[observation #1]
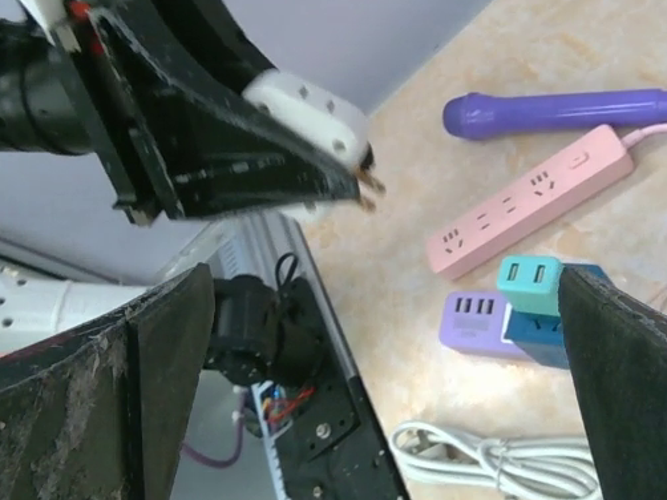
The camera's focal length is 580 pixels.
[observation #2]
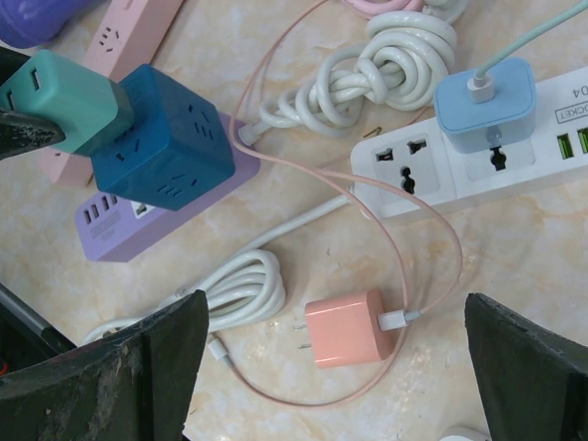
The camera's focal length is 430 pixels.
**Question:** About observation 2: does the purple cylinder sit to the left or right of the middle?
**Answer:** left

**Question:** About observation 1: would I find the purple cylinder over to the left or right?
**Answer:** right

